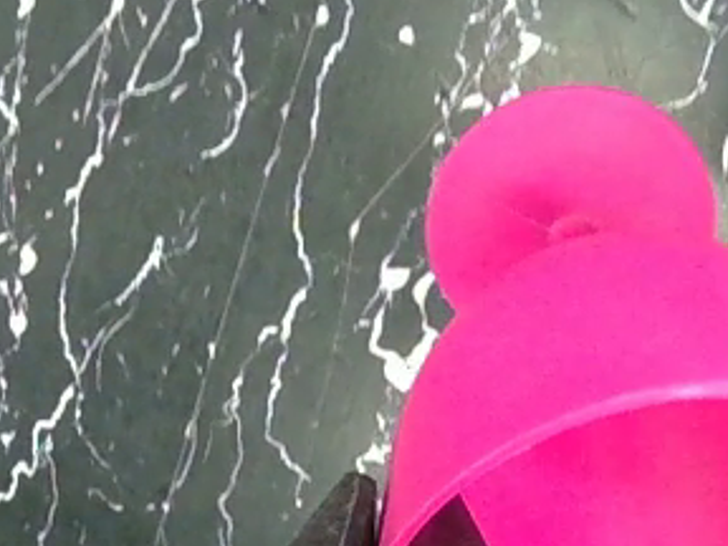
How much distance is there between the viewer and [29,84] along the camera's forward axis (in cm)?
33.8

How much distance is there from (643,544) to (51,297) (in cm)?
24.0

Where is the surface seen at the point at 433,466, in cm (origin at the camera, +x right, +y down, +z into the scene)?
(0.8, 2.1, 10.8)

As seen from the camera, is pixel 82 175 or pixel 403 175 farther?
pixel 82 175

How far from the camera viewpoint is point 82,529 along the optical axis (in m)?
0.353

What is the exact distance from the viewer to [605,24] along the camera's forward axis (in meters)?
0.298

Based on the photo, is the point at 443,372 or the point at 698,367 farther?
the point at 443,372

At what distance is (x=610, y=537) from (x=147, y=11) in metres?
0.232

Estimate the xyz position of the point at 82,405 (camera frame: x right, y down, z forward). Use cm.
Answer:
(-9.6, 4.6, 34.8)

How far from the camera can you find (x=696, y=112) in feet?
0.968

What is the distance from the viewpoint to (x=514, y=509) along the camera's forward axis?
166 millimetres

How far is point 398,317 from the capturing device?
12.64 inches

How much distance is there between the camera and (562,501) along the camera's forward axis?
0.169m

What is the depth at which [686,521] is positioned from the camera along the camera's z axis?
0.539 ft

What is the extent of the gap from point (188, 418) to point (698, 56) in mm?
200

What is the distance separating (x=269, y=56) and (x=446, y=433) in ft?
0.747

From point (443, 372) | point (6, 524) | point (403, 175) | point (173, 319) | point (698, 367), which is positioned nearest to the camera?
point (698, 367)

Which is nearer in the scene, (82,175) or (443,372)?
(443,372)

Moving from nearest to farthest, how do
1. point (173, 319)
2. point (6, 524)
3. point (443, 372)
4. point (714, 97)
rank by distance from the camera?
point (443, 372) < point (714, 97) < point (173, 319) < point (6, 524)

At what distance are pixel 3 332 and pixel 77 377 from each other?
0.098 ft

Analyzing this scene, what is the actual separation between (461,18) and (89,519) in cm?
21.1

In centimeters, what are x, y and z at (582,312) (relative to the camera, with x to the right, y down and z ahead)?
(2.7, 0.5, 12.3)

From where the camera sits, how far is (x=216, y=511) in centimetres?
34.2
